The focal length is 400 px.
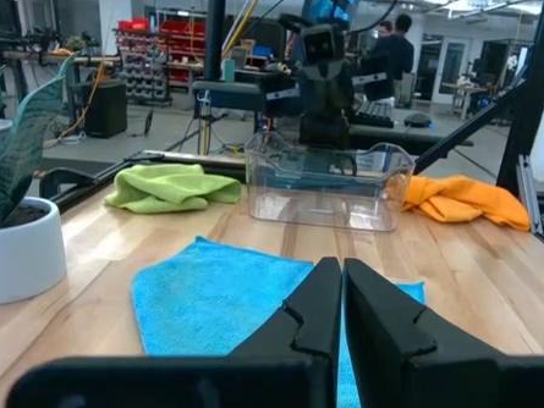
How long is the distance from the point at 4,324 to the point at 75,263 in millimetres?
77

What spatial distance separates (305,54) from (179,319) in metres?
0.346

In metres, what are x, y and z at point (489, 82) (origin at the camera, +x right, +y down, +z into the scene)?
(1.901, -1.065, 3.295)

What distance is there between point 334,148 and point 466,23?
3.599m

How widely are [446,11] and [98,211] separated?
3.787m

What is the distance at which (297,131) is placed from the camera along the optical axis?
1.787 ft

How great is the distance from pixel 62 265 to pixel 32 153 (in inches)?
3.75

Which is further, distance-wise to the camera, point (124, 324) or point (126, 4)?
point (126, 4)

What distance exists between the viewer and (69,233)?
405 millimetres

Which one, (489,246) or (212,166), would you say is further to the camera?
(212,166)

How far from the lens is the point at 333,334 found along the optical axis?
0.065 meters

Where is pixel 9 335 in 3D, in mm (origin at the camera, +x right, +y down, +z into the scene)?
(-181, 91, 287)

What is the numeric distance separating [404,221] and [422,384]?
44.0 cm

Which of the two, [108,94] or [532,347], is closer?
[532,347]

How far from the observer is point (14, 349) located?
27.5 centimetres

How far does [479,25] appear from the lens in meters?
3.337

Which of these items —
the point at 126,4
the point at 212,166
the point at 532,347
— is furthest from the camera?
the point at 126,4

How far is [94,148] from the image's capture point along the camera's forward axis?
112.59 inches

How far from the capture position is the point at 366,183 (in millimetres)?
475

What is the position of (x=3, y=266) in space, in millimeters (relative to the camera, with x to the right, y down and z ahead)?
(-198, 47, 308)

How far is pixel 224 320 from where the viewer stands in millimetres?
306

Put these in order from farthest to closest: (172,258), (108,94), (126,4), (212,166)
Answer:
(126,4) > (108,94) > (212,166) > (172,258)

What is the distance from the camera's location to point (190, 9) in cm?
369.9
